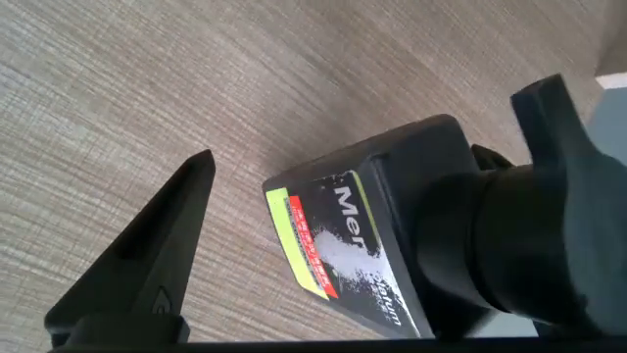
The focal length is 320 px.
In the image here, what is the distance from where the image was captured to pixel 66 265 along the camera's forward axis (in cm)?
14.4

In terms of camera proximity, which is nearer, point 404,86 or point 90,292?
point 90,292

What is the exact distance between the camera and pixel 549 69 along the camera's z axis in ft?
0.699

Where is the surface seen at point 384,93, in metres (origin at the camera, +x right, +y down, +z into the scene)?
(0.040, -0.046, 0.182)

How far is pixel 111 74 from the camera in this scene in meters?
0.144

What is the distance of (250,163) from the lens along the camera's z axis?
0.164 metres

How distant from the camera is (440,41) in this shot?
0.187 meters

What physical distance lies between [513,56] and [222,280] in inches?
8.67

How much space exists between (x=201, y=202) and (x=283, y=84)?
8.4 centimetres

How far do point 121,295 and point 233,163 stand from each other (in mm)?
99

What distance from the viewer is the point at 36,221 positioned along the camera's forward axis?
0.458ft

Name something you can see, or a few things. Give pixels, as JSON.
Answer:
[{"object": "dark container", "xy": [342, 235]}]

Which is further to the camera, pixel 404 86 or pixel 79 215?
pixel 404 86

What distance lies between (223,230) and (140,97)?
0.246 feet

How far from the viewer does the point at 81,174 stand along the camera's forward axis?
14.3cm

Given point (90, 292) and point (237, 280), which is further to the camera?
point (237, 280)

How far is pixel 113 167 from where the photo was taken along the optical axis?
0.481 ft

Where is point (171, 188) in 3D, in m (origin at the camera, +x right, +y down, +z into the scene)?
(-0.043, 0.004, 0.097)
